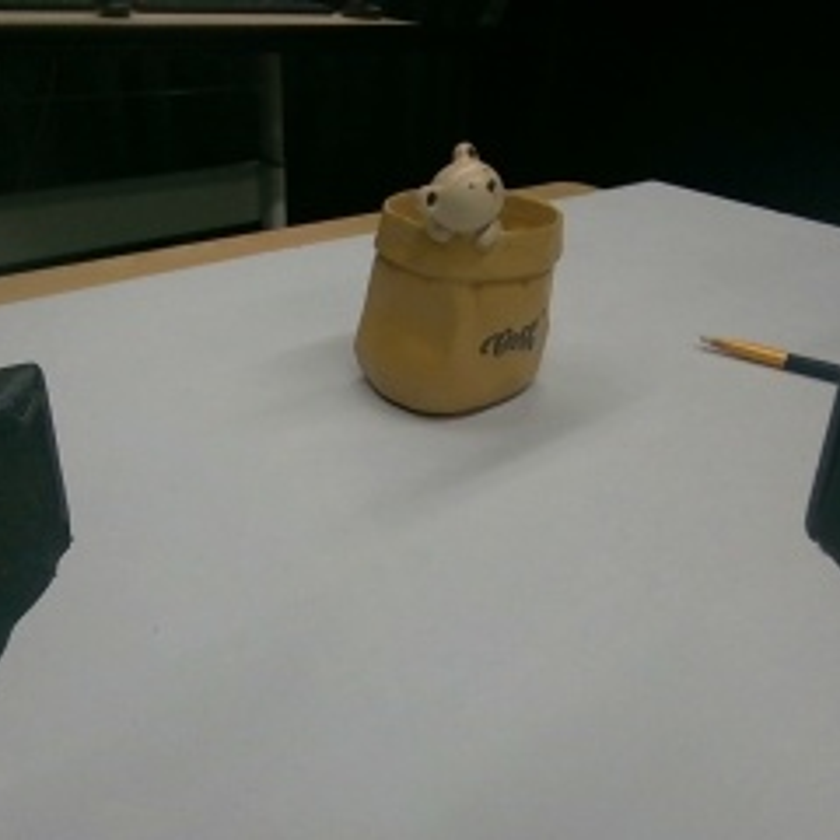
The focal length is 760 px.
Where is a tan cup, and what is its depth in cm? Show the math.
Pixel: (453, 323)
Edge pixels: (370, 289), (546, 315)
Apparent span = √((546 - 370)² + (315 - 289)²) = 178 px
Real span ≈ 7.5 cm
Distance = focal length × real span / apparent span = 760 × 7.5 / 178 = 32.0 cm
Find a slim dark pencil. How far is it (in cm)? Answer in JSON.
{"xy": [764, 355], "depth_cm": 37.9}
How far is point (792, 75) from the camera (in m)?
0.99
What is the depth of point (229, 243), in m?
0.57
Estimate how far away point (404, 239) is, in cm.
29.4
